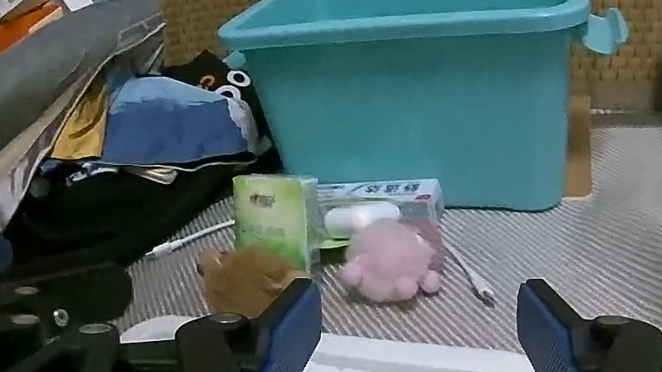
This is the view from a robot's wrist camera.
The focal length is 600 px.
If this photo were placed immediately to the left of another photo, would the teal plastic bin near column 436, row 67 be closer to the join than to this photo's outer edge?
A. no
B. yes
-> B
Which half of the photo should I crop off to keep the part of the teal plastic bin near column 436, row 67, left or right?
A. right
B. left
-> B
